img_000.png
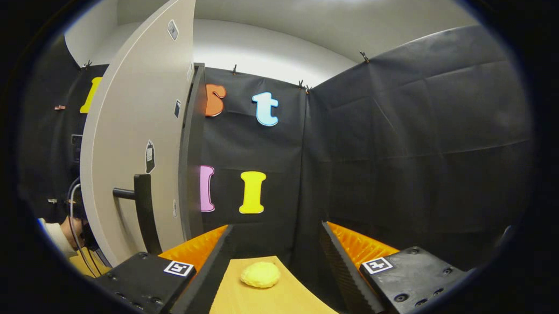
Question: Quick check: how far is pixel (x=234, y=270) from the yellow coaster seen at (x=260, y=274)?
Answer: 3 inches

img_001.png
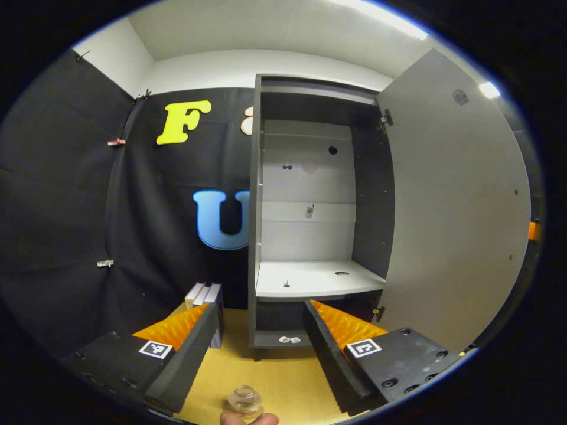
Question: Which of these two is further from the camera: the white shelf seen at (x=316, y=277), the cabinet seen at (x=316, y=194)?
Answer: the cabinet

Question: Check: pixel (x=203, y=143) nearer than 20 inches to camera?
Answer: no

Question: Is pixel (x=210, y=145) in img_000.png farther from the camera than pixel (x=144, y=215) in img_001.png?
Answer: no

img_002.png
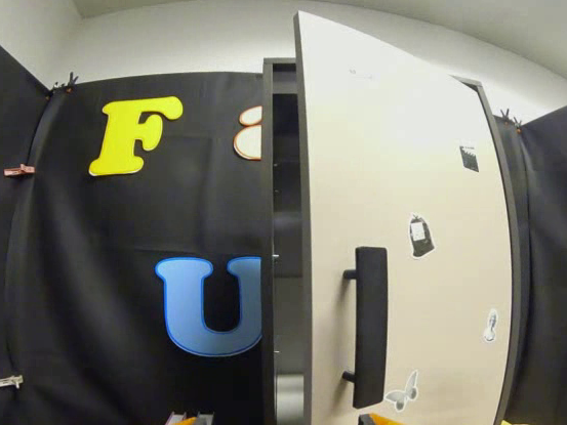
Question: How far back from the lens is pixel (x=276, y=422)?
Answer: 14 inches

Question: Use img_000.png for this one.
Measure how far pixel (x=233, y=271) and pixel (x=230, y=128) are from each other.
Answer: 10 inches

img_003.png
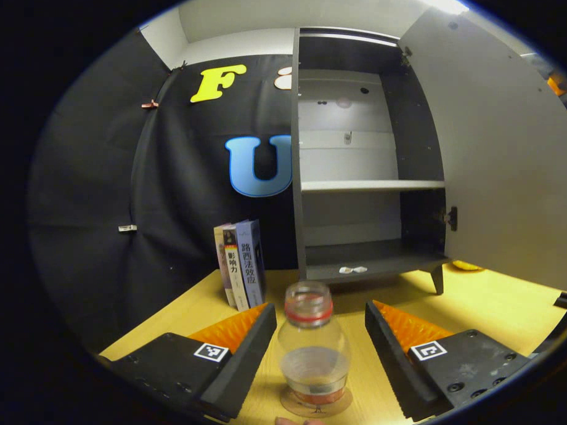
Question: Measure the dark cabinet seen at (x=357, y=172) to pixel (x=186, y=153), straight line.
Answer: 28 inches

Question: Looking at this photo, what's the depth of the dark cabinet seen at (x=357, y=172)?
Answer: 23 inches

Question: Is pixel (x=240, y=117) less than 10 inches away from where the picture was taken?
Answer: no

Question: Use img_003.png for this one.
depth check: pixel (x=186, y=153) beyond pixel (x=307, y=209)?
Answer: yes

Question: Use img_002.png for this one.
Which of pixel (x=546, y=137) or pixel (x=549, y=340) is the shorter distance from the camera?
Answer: pixel (x=549, y=340)

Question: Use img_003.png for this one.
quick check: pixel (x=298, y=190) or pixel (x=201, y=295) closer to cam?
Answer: pixel (x=298, y=190)

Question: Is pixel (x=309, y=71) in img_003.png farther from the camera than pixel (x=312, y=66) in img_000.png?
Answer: yes

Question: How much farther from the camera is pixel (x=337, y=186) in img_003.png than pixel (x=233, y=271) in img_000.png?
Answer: 6 inches

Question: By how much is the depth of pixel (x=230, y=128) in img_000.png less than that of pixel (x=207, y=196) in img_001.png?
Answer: 19 inches

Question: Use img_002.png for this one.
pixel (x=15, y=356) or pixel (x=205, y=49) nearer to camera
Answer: pixel (x=15, y=356)

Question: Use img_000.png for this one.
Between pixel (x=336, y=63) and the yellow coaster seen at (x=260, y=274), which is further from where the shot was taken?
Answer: pixel (x=336, y=63)

